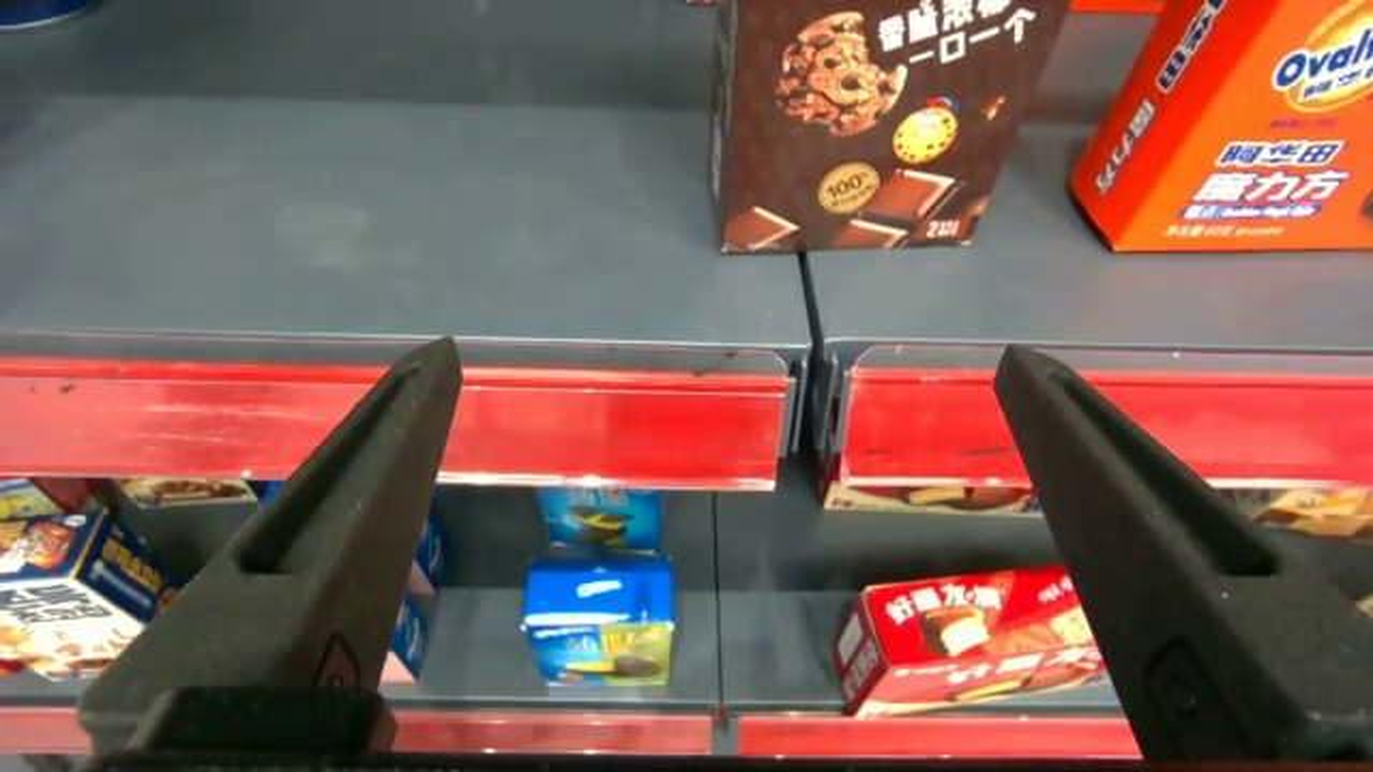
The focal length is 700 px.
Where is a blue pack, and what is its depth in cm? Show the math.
Pixel: (597, 601)
Edge pixels: (522, 621), (672, 621)
Size in pixels = 672 - 522 = 150 px
Actual size ~ 9.9 cm
Depth = focal length * actual size / size in pixels = 700 * 9.9 / 150 = 46.2 cm
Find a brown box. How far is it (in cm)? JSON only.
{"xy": [874, 88], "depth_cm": 20.3}
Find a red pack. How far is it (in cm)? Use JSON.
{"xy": [966, 640], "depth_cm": 47.1}
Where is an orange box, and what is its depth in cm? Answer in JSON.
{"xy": [1228, 159], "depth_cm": 22.0}
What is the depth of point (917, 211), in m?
0.238
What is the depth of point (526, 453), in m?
0.228
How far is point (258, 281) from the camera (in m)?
0.235
